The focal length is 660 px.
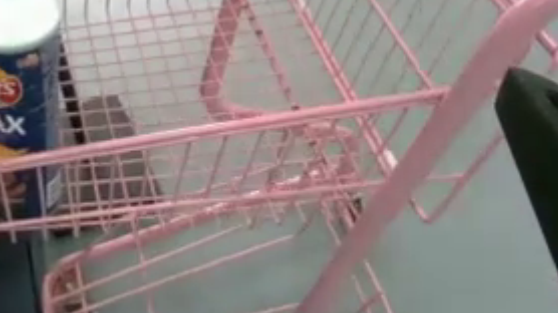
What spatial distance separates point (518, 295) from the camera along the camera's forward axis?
1.33 m

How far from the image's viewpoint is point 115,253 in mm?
1193

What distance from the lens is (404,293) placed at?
1.31 meters

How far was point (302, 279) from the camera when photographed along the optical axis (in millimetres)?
1237

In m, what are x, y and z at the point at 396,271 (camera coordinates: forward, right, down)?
(1.333, 0.219, 0.223)

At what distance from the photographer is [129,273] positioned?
46.75 inches

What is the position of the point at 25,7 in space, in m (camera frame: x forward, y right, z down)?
(0.414, -0.170, -0.099)

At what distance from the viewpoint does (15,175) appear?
0.48 meters

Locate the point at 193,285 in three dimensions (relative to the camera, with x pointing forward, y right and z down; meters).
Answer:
(1.204, -0.161, 0.236)

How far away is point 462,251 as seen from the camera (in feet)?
4.52

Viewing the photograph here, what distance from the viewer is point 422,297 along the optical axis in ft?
4.30

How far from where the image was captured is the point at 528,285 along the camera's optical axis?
1349 millimetres
